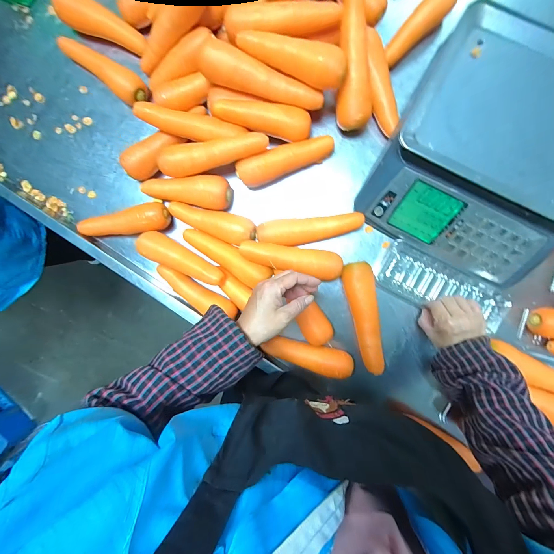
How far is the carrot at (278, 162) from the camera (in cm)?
49.1
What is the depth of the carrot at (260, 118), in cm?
46.3
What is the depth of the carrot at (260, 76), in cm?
43.7
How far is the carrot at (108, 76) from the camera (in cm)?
52.4
